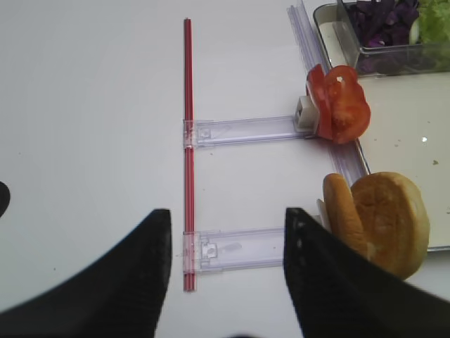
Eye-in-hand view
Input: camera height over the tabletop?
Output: 329 mm
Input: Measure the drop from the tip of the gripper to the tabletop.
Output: 212 mm
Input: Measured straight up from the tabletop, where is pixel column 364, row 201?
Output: 46 mm
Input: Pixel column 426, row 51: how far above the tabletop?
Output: 35 mm
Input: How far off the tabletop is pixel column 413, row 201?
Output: 86 mm
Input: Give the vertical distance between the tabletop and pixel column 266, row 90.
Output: 0 mm
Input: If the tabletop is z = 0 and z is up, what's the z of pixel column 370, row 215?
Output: 46 mm
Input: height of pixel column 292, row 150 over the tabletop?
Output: 0 mm
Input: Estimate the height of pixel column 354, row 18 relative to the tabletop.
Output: 34 mm
